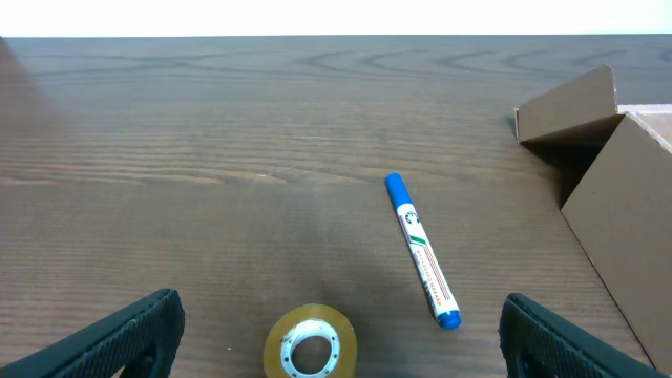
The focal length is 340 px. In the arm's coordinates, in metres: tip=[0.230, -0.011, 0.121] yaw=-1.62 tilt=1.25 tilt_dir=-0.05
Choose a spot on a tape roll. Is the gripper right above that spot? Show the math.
Tape roll: pixel (311, 320)
Going straight down, the gripper lands: below the picture
Gap right in the picture ≈ -0.017 m
Gap up in the picture ≈ 0.051 m
Picture right, in the arm's axes = (cos(yaw), sin(yaw)) = (cos(-1.62), sin(-1.62)) = (-0.049, -0.999)
Picture up, in the arm's axes = (-sin(yaw), cos(yaw)) = (0.999, -0.049)
Move = gap right × picture right + gap up × picture up = -0.017 × (-0.049, -0.999) + 0.051 × (0.999, -0.049) = (0.052, 0.014) m
Goal = tip + move = (0.230, -0.011) + (0.052, 0.014) = (0.282, 0.003) m
Length of the move = √(0.052² + 0.014²) = 0.054 m
Lined up (within 0.02 m)? 0.054 ≥ 0.02, so no
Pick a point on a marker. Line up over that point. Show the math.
Marker: pixel (439, 295)
Going straight down, the gripper lands: below the picture
Gap right in the picture ≈ 0.070 m
Gap up in the picture ≈ 0.071 m
Picture right, in the arm's axes = (cos(yaw), sin(yaw)) = (cos(-1.62), sin(-1.62)) = (-0.049, -0.999)
Picture up, in the arm's axes = (-sin(yaw), cos(yaw)) = (0.999, -0.049)
Move = gap right × picture right + gap up × picture up = 0.070 × (-0.049, -0.999) + 0.071 × (0.999, -0.049) = (0.067, -0.073) m
Goal = tip + move = (0.230, -0.011) + (0.067, -0.073) = (0.297, -0.084) m
Length of the move = √(0.067² + (-0.073)²) = 0.099 m
Already lined up (within 0.02 m)? 0.099 ≥ 0.02, so no
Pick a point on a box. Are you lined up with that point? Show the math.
Box: pixel (616, 208)
Going straight down, the gripper lands: below the picture
Gap right in the picture ≈ 0.196 m
Gap up in the picture ≈ 0.116 m
Picture right, in the arm's axes = (cos(yaw), sin(yaw)) = (cos(-1.62), sin(-1.62)) = (-0.049, -0.999)
Picture up, in the arm's axes = (-sin(yaw), cos(yaw)) = (0.999, -0.049)
Move = gap right × picture right + gap up × picture up = 0.196 × (-0.049, -0.999) + 0.116 × (0.999, -0.049) = (0.106, -0.201) m
Goal = tip + move = (0.230, -0.011) + (0.106, -0.201) = (0.336, -0.212) m
Length of the move = √(0.106² + (-0.201)²) = 0.227 m
Lined up (within 0.02 m)? 0.227 ≥ 0.02, so no
